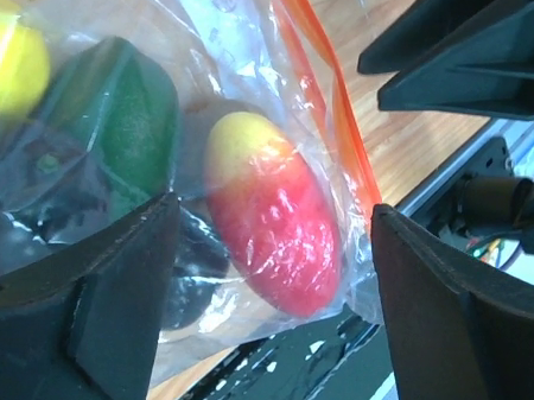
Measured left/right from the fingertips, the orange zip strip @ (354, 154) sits 0.06 meters right.
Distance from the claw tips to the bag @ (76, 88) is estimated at 0.10 meters.
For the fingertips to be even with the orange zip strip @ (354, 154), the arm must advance 0.16 meters.
